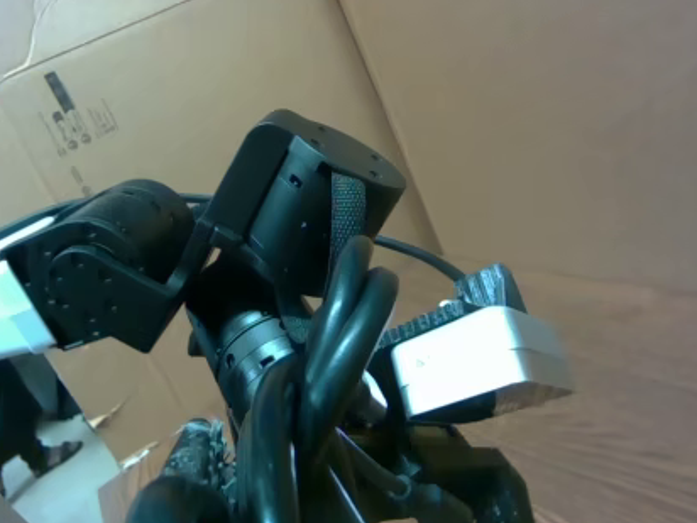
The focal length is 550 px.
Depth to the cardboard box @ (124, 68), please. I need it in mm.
867
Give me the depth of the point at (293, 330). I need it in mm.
231
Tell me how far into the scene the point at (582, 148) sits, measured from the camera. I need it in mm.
785
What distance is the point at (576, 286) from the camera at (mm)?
891
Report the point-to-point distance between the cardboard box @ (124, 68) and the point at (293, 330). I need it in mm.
807
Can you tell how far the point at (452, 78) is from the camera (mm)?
899
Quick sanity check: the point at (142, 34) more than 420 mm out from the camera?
Yes.
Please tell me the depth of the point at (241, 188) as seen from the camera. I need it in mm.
226
